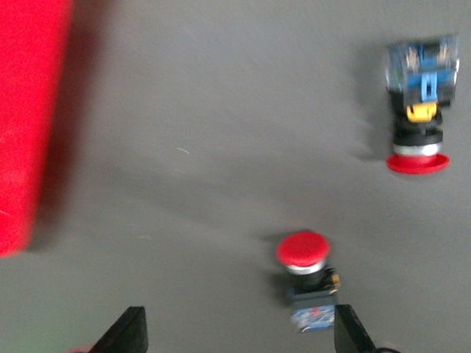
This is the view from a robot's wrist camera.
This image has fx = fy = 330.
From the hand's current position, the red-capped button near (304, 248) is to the right.
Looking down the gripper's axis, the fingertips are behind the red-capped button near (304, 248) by 8 cm.
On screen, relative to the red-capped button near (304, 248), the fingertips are lower.
